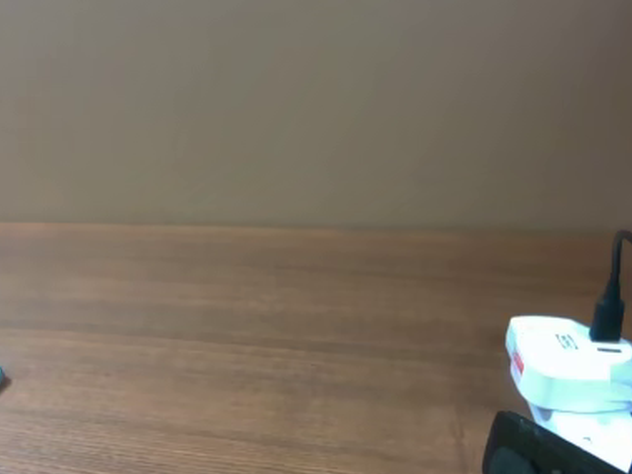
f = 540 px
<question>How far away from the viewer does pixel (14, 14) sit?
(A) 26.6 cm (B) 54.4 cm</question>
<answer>B</answer>
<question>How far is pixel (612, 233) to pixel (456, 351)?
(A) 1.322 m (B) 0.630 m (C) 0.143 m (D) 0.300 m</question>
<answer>D</answer>
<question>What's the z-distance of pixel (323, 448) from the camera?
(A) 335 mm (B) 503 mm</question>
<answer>A</answer>
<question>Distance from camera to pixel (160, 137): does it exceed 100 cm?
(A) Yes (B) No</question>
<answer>B</answer>
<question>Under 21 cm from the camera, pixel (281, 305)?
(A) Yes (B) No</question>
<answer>B</answer>
